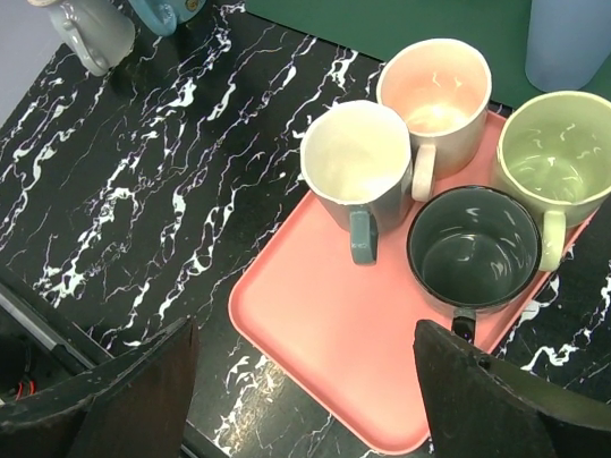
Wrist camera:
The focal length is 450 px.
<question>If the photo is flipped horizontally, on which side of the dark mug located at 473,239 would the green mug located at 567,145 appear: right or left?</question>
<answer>left</answer>
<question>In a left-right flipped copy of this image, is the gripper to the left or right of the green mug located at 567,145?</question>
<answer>right</answer>
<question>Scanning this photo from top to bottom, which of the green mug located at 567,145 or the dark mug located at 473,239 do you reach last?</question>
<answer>the dark mug</answer>
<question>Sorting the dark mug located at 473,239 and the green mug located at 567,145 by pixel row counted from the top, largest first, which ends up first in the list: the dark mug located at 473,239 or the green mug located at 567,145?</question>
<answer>the dark mug</answer>
